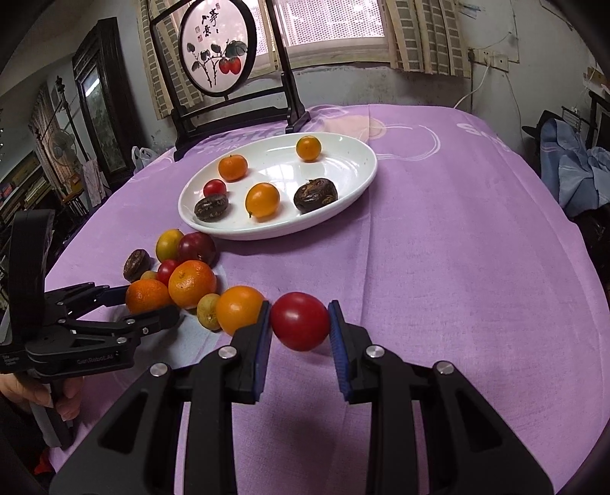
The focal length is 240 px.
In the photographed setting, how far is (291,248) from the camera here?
0.704ft

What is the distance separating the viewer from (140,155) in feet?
3.23

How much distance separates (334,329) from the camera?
9.7cm

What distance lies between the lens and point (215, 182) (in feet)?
0.91

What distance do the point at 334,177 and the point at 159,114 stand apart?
1301 millimetres

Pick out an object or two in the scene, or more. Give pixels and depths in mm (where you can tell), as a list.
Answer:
- purple cloth (458, 267): 156 mm
- red tomato (300, 320): 100 mm
- white plate (354, 183)

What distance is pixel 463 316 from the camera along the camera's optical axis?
127 millimetres

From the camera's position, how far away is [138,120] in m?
1.20

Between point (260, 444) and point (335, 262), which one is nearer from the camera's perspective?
point (260, 444)

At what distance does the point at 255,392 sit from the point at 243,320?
0.268ft

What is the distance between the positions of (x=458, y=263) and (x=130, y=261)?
0.33m

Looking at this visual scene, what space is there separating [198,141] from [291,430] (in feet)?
2.39

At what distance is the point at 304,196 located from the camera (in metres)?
0.22

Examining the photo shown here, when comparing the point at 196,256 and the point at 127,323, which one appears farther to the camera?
the point at 196,256

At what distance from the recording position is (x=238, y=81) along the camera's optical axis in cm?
41.1

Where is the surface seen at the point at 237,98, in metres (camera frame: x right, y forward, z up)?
(-0.154, 0.460, 0.357)

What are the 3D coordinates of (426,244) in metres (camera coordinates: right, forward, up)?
(0.105, 0.179, 0.004)

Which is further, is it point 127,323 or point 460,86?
point 460,86
